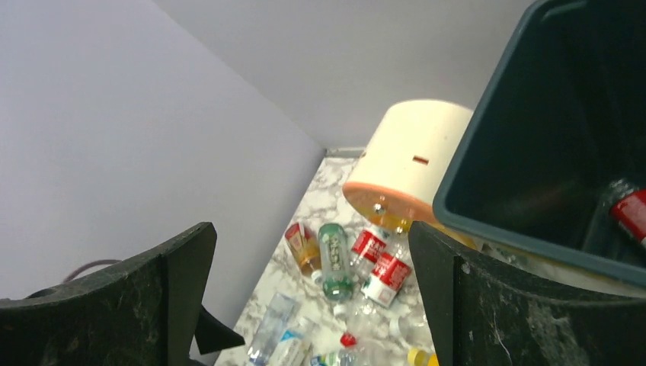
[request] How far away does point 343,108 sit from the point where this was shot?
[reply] 83 centimetres.
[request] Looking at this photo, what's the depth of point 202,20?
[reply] 75 centimetres.
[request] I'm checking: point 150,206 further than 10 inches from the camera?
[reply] Yes.
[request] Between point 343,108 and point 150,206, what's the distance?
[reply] 53 centimetres.
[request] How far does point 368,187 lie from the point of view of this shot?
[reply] 49 centimetres.
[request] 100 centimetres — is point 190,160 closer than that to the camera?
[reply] Yes.
